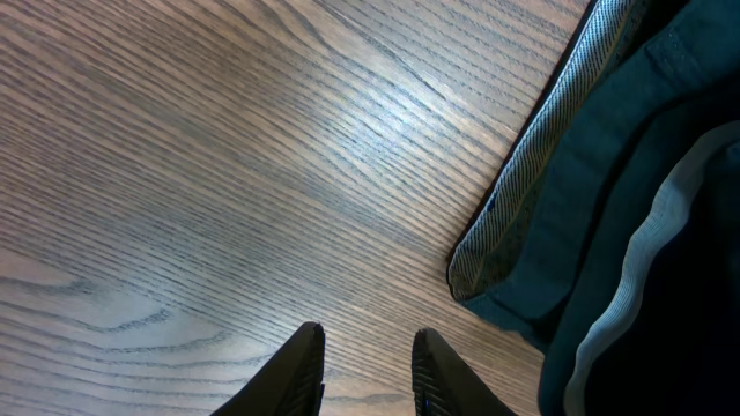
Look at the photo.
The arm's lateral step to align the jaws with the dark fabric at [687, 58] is 167mm to the right.
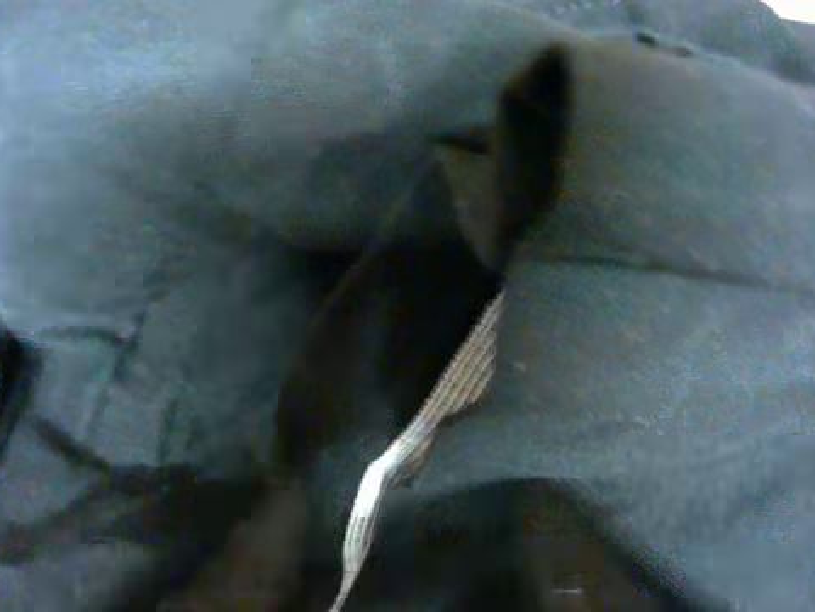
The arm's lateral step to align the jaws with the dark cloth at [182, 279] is 48mm to the left.
